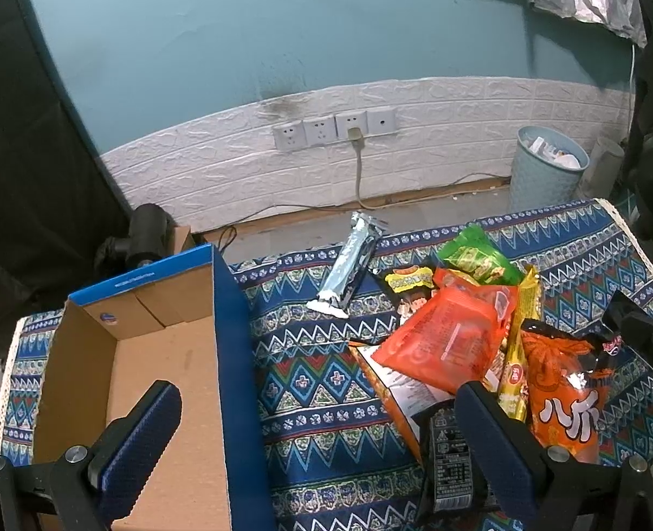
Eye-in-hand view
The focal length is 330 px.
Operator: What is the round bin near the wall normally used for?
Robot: Holding rubbish
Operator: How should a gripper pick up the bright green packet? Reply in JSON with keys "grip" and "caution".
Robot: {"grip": "pinch the packet gently by an edge or loose fold of the wrapper", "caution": "avoid squeezing hard, as that could crush the contents or burst the packet"}
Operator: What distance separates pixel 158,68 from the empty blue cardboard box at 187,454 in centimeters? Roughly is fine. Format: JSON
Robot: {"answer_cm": 81}
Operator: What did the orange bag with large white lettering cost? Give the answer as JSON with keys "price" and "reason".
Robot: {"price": null, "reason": "I can't tell what it cost, because no price can be made out in the photo"}
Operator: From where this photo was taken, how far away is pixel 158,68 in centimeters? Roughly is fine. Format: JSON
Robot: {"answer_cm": 63}
